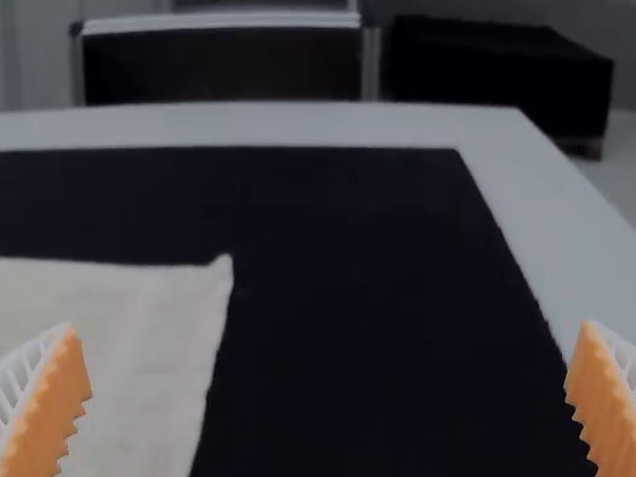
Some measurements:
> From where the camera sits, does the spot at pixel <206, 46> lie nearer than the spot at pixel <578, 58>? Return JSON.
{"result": true}
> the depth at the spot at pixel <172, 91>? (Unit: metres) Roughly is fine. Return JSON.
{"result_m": 1.6}
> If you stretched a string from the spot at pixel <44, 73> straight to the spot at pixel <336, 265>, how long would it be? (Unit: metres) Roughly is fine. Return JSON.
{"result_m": 3.4}
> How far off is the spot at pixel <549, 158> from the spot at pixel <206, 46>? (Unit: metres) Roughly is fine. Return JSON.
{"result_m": 1.0}
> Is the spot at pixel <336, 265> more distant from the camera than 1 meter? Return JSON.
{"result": false}
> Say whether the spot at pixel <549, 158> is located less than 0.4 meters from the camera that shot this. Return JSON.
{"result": false}
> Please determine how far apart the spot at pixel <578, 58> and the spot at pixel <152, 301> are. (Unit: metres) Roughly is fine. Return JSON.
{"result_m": 2.9}
